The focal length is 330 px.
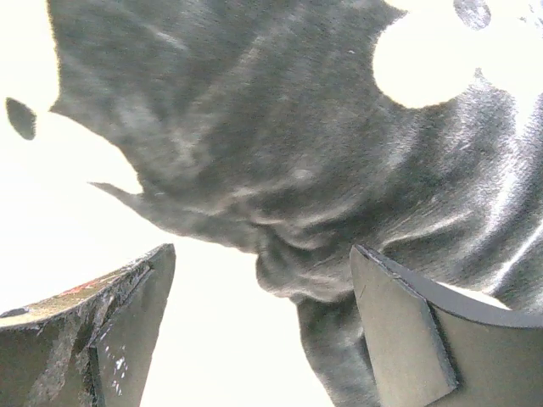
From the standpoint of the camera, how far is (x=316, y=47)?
148mm

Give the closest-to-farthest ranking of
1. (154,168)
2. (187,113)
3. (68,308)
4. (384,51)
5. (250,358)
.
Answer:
(68,308) → (384,51) → (187,113) → (154,168) → (250,358)

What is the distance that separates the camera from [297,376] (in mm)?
294

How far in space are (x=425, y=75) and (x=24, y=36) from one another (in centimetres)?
20.3

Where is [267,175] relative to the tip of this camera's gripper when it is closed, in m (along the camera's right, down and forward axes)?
(0.002, -0.037, 0.027)

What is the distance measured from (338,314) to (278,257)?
0.055m

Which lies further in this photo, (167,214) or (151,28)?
(167,214)

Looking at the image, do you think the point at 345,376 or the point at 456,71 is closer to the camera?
the point at 456,71

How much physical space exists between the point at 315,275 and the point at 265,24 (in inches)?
5.49

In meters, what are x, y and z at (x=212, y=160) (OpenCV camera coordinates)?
(-0.032, -0.025, 0.184)

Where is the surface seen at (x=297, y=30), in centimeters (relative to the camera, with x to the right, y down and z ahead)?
(1.2, -7.8, 14.7)

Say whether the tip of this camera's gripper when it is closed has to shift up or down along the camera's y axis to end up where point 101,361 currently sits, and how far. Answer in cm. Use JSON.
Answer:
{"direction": "down", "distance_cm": 1.9}

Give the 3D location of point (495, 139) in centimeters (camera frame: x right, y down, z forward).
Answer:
(10.2, -3.0, 15.0)

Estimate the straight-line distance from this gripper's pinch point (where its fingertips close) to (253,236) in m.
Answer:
0.087

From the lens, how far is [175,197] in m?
0.216

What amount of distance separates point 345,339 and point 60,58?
0.782 feet

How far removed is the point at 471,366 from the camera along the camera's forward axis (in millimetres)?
63

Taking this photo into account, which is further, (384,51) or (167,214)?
(167,214)

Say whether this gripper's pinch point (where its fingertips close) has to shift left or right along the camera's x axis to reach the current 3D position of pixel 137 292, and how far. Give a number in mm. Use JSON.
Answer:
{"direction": "left", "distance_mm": 39}

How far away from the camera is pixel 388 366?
0.105 m

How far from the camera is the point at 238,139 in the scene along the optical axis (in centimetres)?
17.0

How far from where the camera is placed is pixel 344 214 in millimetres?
173

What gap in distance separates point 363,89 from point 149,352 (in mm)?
139

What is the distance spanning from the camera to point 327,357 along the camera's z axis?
8.91 inches

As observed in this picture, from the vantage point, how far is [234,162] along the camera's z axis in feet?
0.587

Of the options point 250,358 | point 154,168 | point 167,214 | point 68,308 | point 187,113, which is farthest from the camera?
point 250,358

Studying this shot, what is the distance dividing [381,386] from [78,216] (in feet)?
0.854
